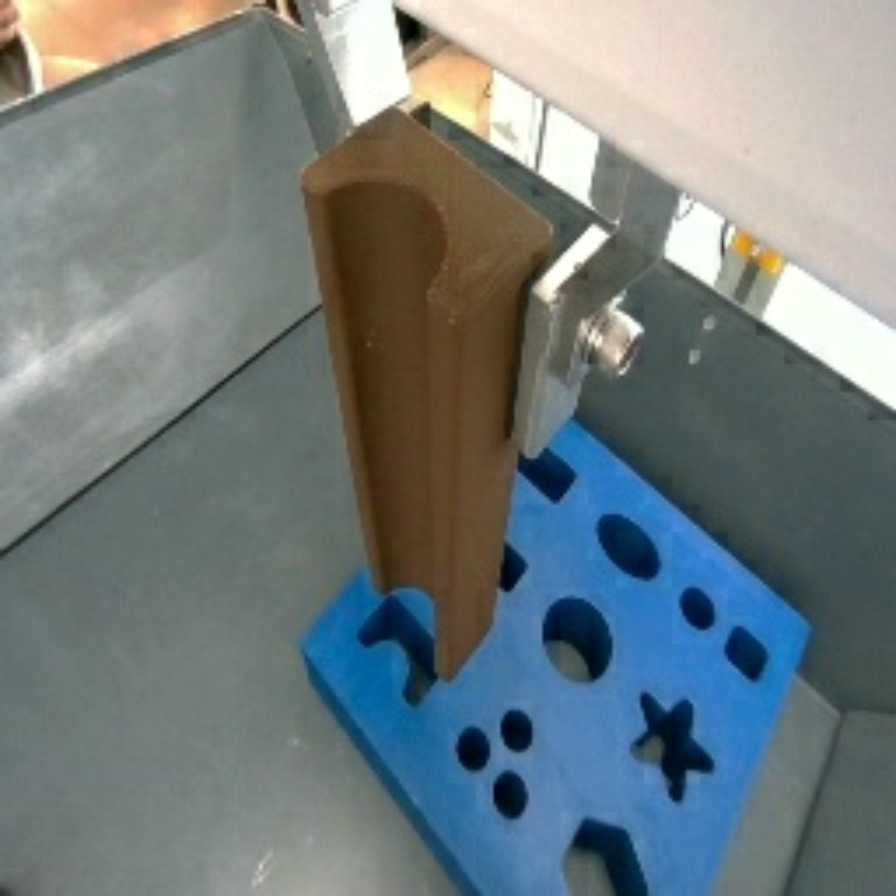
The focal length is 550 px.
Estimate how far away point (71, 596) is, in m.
0.39
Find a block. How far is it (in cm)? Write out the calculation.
Pixel: (614, 715)
Edge pixels: (414, 818), (752, 575)
Size in the image = √((752 − 414)² + (818 − 575)²) = 416 px
Real size ≈ 24.8 cm
Depth = focal length × real size / size in the image = 550 × 24.8 / 416 = 32.8 cm
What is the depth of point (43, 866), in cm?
31.1
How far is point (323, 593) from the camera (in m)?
0.40
